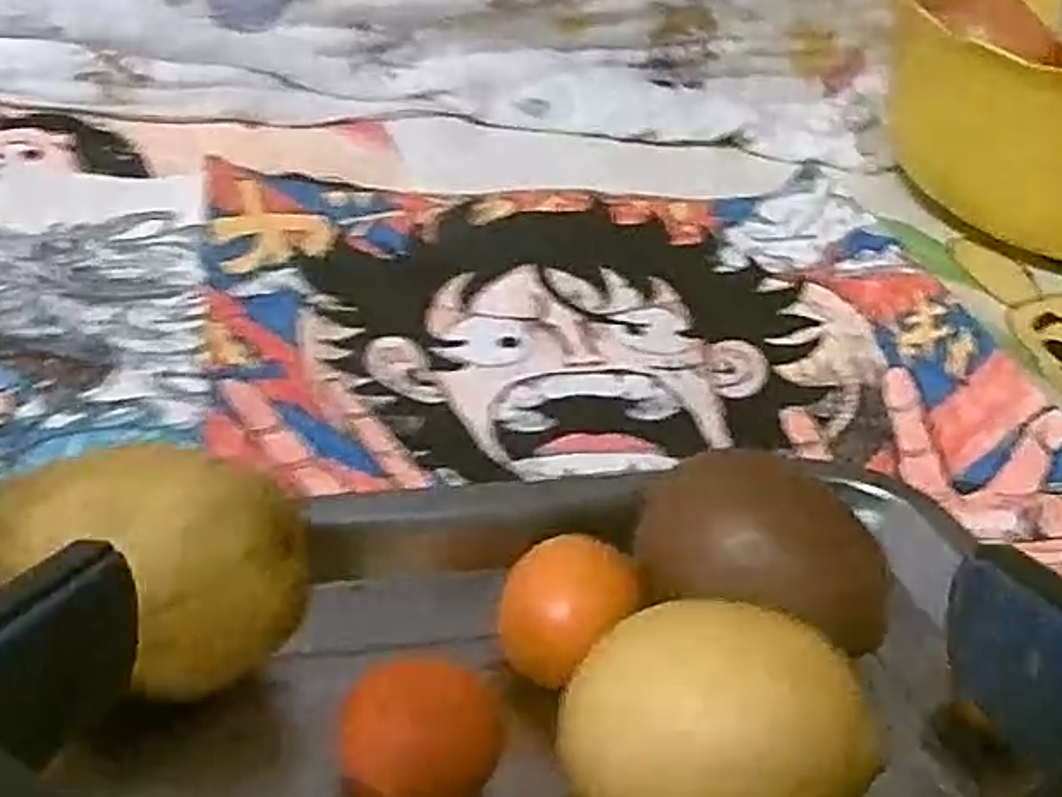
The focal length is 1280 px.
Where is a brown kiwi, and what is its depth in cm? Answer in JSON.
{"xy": [760, 547], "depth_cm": 27.7}
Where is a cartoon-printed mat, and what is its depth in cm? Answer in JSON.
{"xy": [567, 335], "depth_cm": 42.6}
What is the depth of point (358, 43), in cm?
55.0
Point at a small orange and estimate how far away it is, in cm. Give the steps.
Pixel: (567, 610)
Opposite edges: (504, 661), (613, 547)
Size in the image = √((613 - 504)² + (661 - 547)²) = 158 px
Actual size ≈ 3.6 cm
Distance from the camera = focal length × actual size / size in the image = 1280 × 3.6 / 158 = 29.2 cm
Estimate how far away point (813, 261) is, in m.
0.493
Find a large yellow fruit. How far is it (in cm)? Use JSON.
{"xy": [717, 718], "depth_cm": 22.2}
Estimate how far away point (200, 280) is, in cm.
41.6
